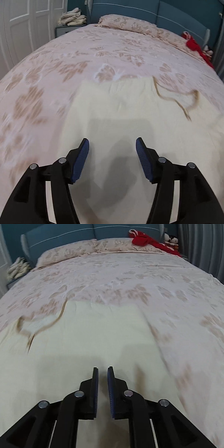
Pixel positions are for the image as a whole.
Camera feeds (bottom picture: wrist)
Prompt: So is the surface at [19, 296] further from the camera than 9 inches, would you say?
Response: Yep

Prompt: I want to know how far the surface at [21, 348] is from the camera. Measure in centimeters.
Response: 20.7 centimeters

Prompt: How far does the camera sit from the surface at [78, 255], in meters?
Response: 0.924 meters

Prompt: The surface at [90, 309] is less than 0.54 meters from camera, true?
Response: Yep

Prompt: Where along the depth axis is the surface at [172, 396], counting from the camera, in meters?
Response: 0.129 meters

